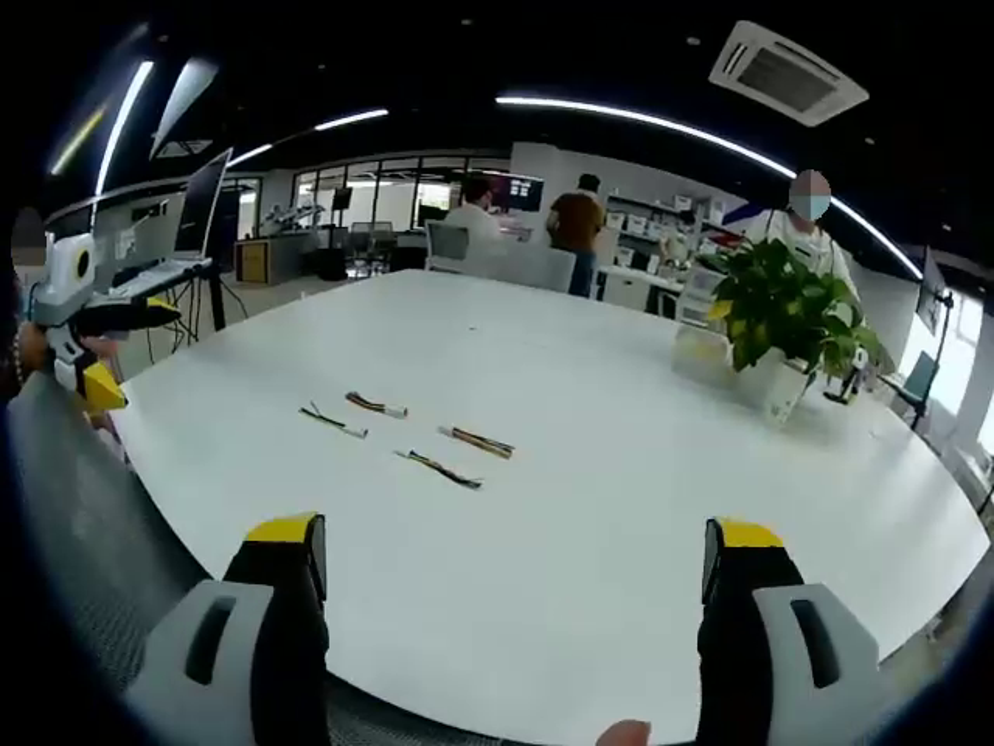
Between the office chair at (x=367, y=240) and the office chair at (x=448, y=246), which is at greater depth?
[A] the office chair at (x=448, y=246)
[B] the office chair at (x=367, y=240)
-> B
